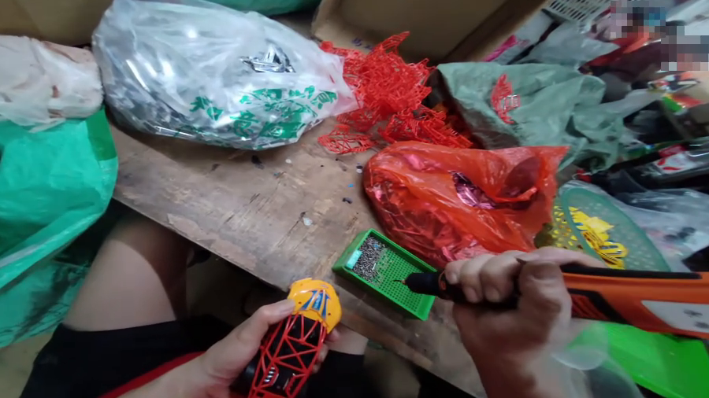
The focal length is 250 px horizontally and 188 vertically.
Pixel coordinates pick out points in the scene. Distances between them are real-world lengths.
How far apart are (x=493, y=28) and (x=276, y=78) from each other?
58.8cm

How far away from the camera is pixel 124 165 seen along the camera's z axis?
0.26 meters

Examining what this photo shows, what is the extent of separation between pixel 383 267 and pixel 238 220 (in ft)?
0.71

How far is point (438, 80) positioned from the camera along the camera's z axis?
53.8 cm

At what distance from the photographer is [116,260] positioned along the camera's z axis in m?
0.27

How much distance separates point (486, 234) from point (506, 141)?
1.019 feet

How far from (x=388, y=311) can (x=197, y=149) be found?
1.292 feet

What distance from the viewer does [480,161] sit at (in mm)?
410

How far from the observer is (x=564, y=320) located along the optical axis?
18.3cm

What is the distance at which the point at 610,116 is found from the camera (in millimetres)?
682

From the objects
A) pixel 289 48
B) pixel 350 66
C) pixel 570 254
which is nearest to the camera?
pixel 570 254

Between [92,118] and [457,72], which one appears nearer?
[92,118]

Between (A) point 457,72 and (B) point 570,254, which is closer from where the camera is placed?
(B) point 570,254

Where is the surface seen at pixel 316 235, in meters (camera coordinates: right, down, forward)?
(-0.056, 0.069, 0.350)

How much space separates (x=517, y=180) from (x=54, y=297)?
894mm

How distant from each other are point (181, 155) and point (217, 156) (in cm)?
4.7

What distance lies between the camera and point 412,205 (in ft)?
1.31

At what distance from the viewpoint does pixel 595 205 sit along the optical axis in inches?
26.06

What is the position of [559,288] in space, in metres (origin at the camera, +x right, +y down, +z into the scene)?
(0.122, 0.073, 0.180)

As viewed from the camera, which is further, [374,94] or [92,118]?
[374,94]

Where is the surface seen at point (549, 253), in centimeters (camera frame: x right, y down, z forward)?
(13.0, 4.9, 19.9)

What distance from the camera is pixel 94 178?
0.23m

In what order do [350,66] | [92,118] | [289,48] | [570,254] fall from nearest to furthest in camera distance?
[570,254], [92,118], [289,48], [350,66]
